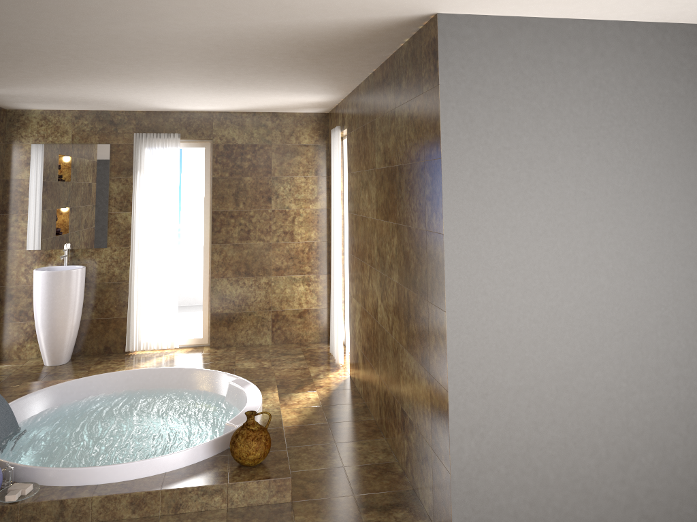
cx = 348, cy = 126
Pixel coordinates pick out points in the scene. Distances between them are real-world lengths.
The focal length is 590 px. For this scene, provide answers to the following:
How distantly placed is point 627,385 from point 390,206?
63.4 inches

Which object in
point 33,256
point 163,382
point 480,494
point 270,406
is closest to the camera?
point 480,494

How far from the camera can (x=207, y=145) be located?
6461 millimetres

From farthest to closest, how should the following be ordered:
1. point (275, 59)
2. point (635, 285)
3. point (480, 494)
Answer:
point (275, 59)
point (635, 285)
point (480, 494)

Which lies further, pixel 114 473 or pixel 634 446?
pixel 114 473

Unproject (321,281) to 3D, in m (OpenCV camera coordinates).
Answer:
(-0.29, 1.70, 6.42)

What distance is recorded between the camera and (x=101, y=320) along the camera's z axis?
19.7 feet

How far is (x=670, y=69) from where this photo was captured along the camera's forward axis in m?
3.08

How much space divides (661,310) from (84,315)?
5.31 metres

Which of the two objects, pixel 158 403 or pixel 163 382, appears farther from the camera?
pixel 163 382

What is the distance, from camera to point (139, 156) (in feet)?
20.4

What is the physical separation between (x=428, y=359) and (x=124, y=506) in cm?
170

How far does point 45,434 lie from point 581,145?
12.3ft

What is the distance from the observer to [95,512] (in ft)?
9.66

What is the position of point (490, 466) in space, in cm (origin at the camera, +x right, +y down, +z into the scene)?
(65, 156, 269)

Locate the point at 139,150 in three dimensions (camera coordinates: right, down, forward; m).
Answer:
(-2.22, 0.26, 6.23)

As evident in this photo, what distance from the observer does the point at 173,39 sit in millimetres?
3322

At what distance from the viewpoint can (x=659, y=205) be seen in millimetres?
2981

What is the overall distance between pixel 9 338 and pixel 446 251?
5.13 metres

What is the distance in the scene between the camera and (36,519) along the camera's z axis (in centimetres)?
290

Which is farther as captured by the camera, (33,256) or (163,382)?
(33,256)

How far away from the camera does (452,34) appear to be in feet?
9.47

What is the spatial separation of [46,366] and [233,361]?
5.78 ft
